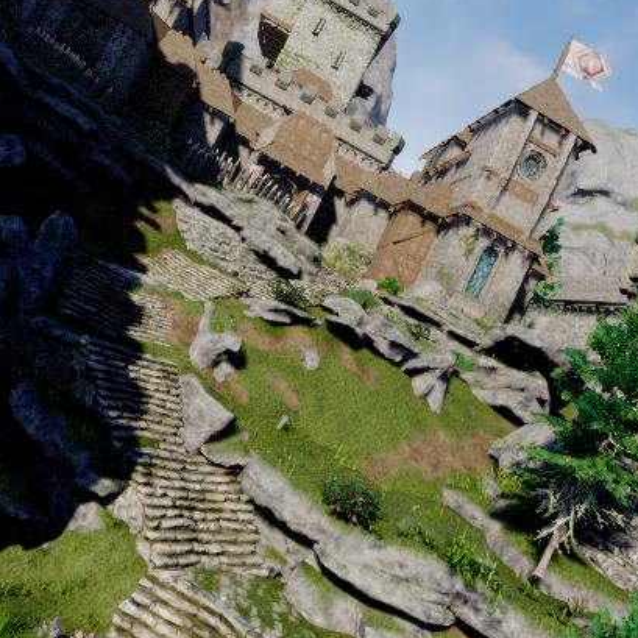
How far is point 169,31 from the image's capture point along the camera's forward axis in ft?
111

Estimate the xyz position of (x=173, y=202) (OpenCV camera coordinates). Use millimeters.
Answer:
(-8471, -6863, 28270)

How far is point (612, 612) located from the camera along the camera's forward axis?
617 inches

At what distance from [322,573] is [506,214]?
2844 cm

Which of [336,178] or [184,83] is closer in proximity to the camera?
[184,83]

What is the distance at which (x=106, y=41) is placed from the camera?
29267 millimetres

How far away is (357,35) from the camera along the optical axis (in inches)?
2303

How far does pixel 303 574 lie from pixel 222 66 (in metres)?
49.9

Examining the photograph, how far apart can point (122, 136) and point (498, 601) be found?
2622 cm

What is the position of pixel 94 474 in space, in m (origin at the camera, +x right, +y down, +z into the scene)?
(-6.36, 4.35, 14.06)

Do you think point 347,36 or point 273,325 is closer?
point 273,325

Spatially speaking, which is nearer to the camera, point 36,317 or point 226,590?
point 226,590

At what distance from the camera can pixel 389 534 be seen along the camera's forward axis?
15.1 metres

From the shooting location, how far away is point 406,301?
110 ft

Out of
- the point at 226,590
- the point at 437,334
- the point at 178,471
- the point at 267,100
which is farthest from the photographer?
the point at 267,100

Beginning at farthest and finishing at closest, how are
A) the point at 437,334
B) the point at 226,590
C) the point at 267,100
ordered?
1. the point at 267,100
2. the point at 437,334
3. the point at 226,590

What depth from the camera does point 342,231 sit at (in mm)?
40364

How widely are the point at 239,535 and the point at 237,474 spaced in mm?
2220

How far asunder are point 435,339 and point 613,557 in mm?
16853

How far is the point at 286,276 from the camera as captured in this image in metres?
30.6

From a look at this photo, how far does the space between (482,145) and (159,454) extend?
32927 mm

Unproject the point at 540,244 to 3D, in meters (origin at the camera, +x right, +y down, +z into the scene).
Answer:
(15.65, -5.45, 35.95)

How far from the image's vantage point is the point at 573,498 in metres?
17.9
